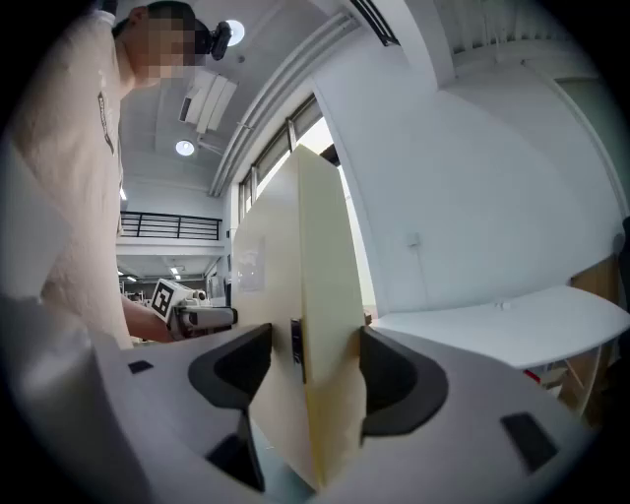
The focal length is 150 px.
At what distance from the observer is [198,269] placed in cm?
514.9

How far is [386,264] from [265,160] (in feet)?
12.483

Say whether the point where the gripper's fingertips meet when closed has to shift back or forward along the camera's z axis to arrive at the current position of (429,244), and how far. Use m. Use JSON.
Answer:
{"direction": "forward", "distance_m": 0.740}

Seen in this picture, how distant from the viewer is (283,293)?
91 millimetres

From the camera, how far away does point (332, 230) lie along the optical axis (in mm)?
99

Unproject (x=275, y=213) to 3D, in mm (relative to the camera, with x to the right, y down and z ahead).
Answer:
(-31, -30, 108)

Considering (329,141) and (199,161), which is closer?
(329,141)

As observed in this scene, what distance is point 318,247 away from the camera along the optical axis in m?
0.090

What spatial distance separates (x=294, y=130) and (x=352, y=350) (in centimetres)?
369.5

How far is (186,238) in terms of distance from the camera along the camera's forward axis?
338.4cm

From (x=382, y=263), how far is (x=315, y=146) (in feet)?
7.264

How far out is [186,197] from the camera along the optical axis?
364.6 cm

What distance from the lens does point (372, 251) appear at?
3.642ft

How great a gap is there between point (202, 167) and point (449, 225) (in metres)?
6.309

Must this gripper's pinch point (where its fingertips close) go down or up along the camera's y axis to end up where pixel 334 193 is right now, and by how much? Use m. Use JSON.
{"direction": "up", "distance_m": 0.097}

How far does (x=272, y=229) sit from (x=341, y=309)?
0.243 feet

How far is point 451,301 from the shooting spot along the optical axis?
726mm

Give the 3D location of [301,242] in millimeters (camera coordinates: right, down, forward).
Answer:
(-8, -5, 84)

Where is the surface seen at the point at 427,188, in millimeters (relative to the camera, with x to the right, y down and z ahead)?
(772, -444, 844)

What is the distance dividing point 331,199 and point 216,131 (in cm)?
494.9

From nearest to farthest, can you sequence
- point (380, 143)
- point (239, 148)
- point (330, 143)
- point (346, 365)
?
point (346, 365) → point (380, 143) → point (330, 143) → point (239, 148)

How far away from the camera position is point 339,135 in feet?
4.448

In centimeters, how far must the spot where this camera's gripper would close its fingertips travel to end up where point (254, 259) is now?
7.0

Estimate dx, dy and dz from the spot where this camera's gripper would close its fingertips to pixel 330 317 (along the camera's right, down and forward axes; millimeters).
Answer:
(15, -15, -25)

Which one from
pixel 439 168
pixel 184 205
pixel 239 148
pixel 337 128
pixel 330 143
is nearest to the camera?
pixel 439 168

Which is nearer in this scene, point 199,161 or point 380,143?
point 380,143
